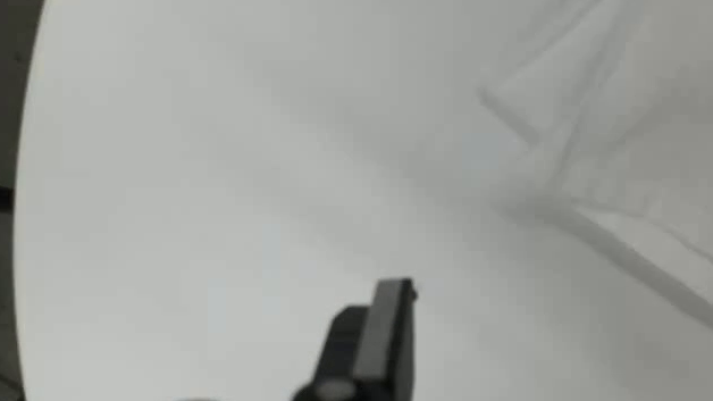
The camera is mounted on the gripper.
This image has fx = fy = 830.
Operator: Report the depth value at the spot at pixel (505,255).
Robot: Approx. 285 millimeters.
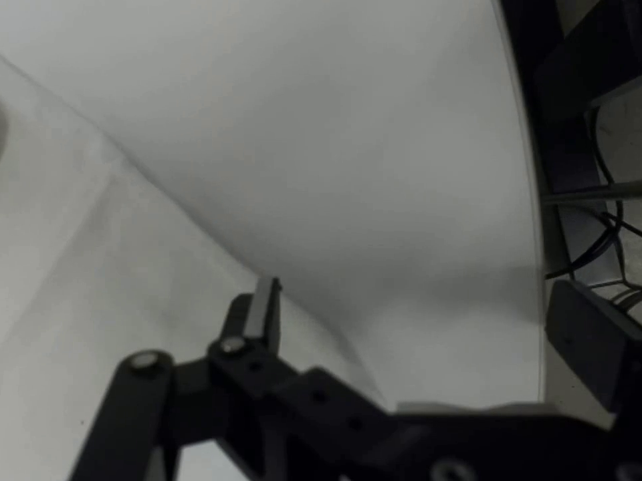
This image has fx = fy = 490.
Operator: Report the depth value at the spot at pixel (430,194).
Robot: Approx. 169 millimeters.
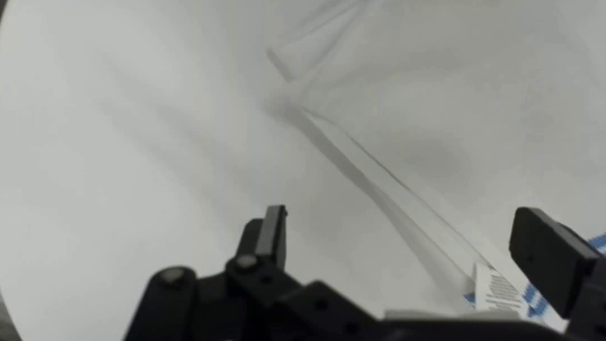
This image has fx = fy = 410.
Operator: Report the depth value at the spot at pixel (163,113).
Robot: Approx. 295 millimeters.
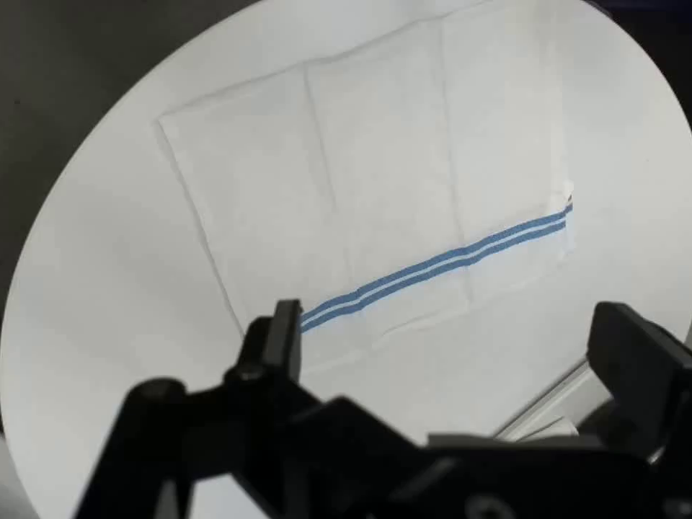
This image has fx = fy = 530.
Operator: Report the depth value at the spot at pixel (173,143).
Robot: Approx. 479 millimeters.
